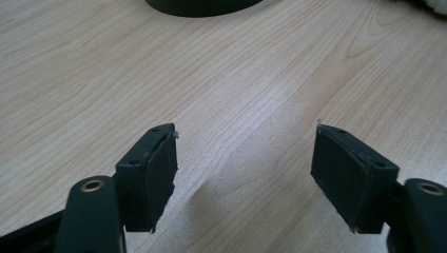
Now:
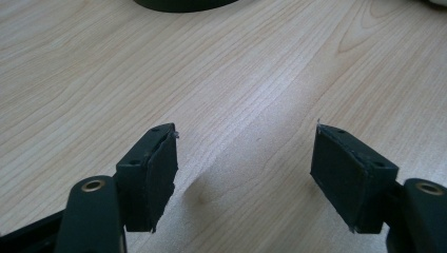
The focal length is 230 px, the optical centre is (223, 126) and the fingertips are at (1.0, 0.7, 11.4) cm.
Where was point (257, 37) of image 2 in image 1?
[269, 42]
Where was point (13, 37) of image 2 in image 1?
[34, 37]
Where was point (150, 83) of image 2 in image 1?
[166, 83]
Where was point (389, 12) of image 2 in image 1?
[395, 20]
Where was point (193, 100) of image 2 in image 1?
[208, 100]
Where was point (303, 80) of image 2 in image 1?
[313, 83]
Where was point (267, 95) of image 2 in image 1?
[279, 96]
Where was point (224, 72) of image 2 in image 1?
[237, 74]
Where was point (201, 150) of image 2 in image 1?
[217, 146]
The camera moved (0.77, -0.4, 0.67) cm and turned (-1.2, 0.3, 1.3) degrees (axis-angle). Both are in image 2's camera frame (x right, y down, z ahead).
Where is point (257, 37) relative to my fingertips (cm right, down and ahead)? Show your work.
Same point in image 1: (269, 42)
Lens distortion: small
Corrected for the turn = (269, 42) rotated by (1.2, -0.3, -1.3) degrees = (266, 36)
Disparity in x = 266 - 257 = 9 px, too small to triangulate
Depth ~ 16.7 cm
Right of the camera = (x - centre x) * depth / focal length = (257 - 223) * 16.7 / 230 = 2.5 cm
Down from the camera = (y - centre y) * depth / focal length = (37 - 126) * 16.7 / 230 = -6.5 cm
Offset = (right, down, depth) - fingertips = (2.5, -6.5, 16.7) - (1.0, 0.7, 11.4) = (1.5, -7.2, 5.3) cm
Would closing now pinch that exact spot? no
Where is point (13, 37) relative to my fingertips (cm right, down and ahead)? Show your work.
Same point in image 1: (34, 37)
Lens distortion: small
Corrected for the turn = (34, 37) rotated by (1.2, -0.3, -1.3) degrees = (28, 35)
Disparity in x = 28 - 13 = 15 px
Pixels from centre = 28 - 223 = -195 px
Depth = (focal length * move right - pixels from centre * move ahead) / disparity = (230 * 0.77 - (-195) * 0.67) / 15 = (177.1 - (-130.65)) / 15 = 307.75 / 15 = 20.5 cm
Right of the camera ~ -19.0 cm
Down from the camera ~ -8.0 cm
Offset = (right, down, depth) - fingertips = (-19.0, -8.0, 20.5) - (1.0, 0.7, 11.4) = (-20.0, -8.7, 9.1) cm
Would closing now pinch that exact spot? no
